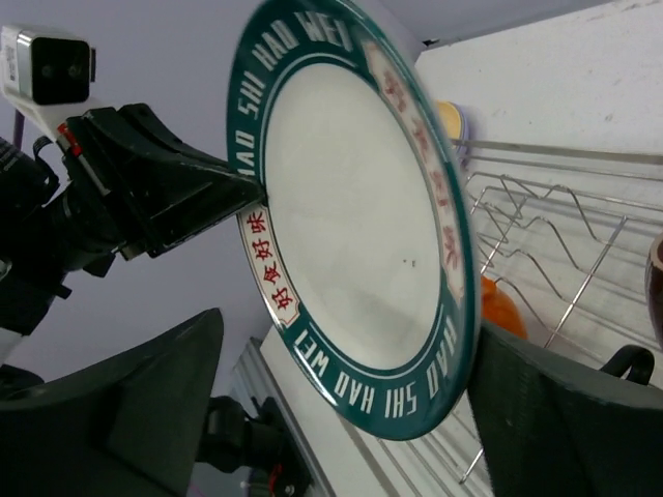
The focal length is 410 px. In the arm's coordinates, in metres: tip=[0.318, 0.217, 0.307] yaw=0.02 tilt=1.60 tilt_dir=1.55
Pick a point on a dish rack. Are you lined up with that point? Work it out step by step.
Dish rack: pixel (567, 220)
Going straight down, the gripper lands at: (405, 337)
Error right in the picture ≈ 0.027 m
Error up in the picture ≈ 0.215 m
Picture right, in the arm's axes = (cos(yaw), sin(yaw)) = (cos(0.02), sin(0.02)) = (1.000, 0.020)
Picture up, in the arm's axes = (-sin(yaw), cos(yaw)) = (-0.020, 1.000)
Move = error right * picture right + error up * picture up = 0.027 * (1.000, 0.020) + 0.215 * (-0.020, 1.000) = (0.023, 0.216) m
Target = tip + move = (0.318, 0.217) + (0.023, 0.216) = (0.341, 0.433) m
Length of the move = sqrt(0.023^2 + 0.216^2) = 0.217 m
Lined up (within 0.02 m)? 0.217 >= 0.02, so no
